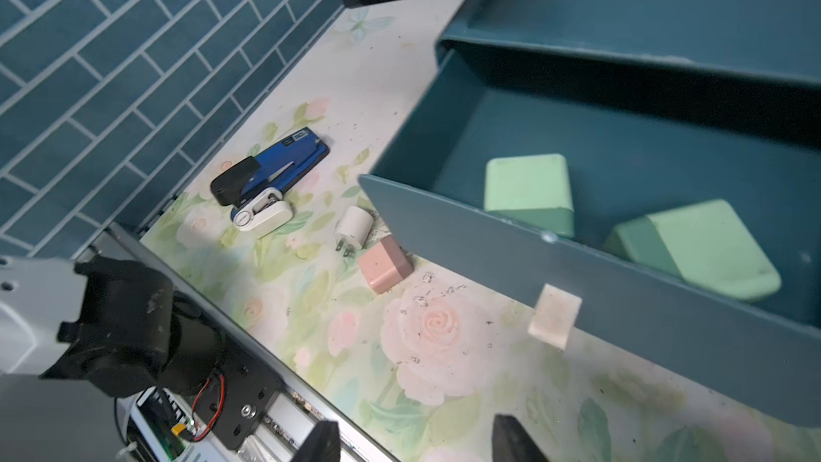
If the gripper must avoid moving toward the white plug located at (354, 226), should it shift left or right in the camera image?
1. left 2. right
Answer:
2. right
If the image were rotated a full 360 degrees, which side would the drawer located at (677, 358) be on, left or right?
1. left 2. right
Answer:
2. right
